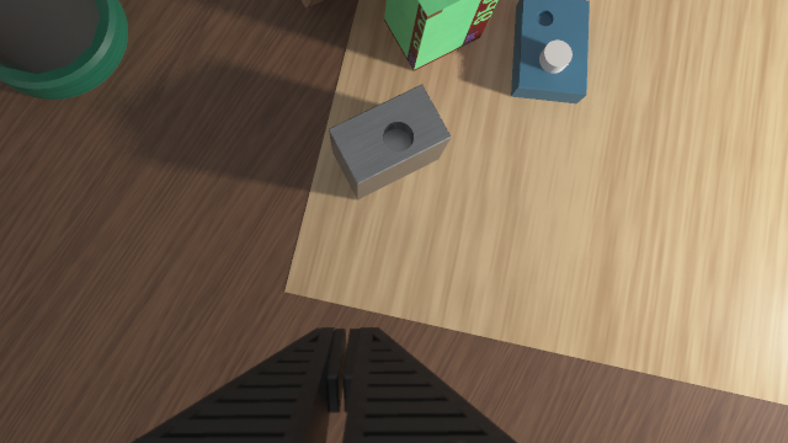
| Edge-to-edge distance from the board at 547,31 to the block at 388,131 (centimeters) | 6.6 |
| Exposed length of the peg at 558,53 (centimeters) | 1.0 |
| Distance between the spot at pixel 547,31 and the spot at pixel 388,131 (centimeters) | 13.4 |
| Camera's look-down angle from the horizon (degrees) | 81 |
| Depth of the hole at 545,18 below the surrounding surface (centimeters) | 0.4 |
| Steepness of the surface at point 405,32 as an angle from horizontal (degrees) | 90 |
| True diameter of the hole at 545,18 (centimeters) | 1.2 |
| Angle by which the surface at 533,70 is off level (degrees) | 1 |
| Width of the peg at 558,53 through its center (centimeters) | 1.8 |
